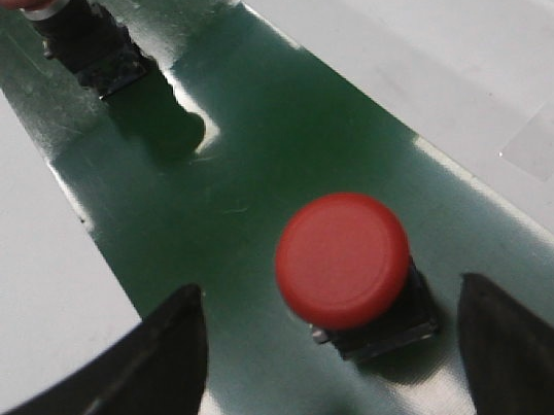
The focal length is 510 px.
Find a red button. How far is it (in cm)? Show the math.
Location: (342, 261)
Edge pixels: (293, 309), (391, 212)
Span in pixels = sqrt((391 - 293)**2 + (309 - 212)**2) = 138 px
Physical span ~ 4.1 cm
Distance from the camera = focal length * physical span / span in pixels = 510 * 4.1 / 138 = 15.2 cm
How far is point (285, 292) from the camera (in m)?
0.151
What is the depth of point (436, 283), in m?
0.201
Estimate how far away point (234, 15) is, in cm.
30.5
